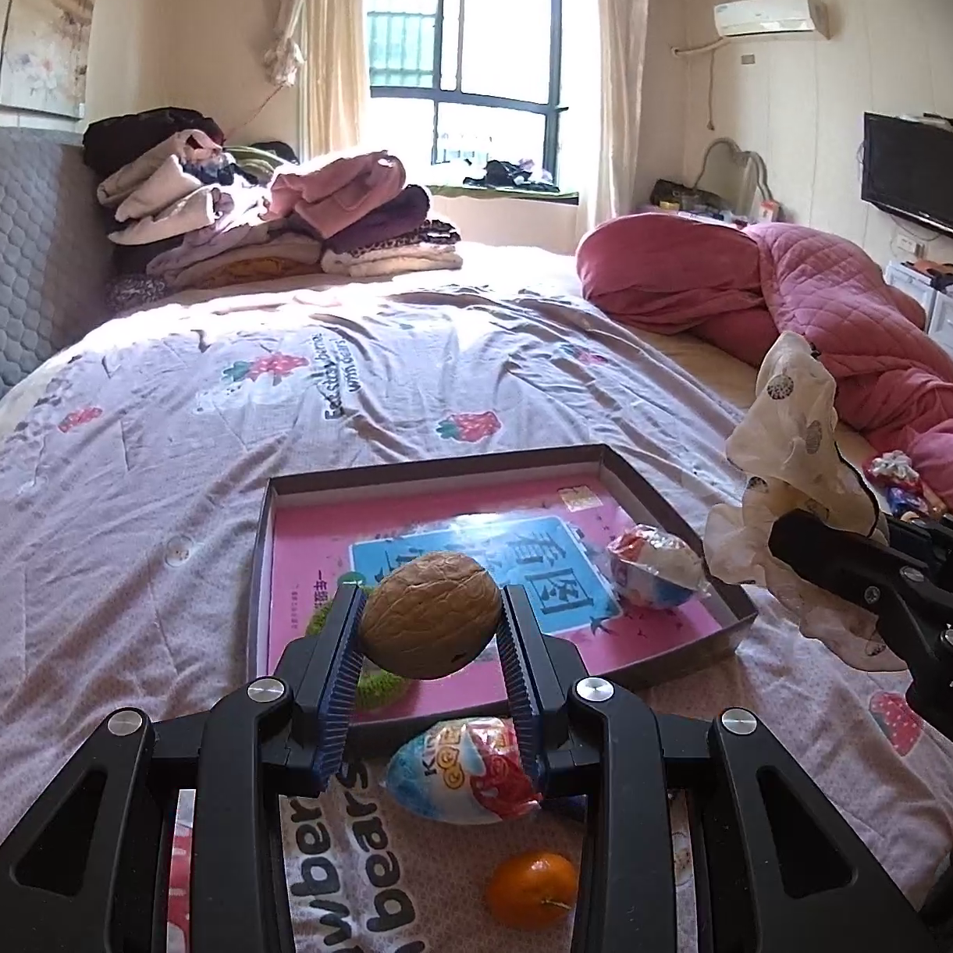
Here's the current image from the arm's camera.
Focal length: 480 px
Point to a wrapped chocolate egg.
(659, 567)
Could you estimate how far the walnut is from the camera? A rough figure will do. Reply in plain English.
In camera coordinates, the walnut has a depth of 10 cm.
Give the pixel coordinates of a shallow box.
(646, 507)
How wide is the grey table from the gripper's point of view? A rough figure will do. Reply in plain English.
I can't see the grey table here.
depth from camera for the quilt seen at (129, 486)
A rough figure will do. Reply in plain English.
The distance from the camera to the quilt seen at (129, 486) is 39 cm.
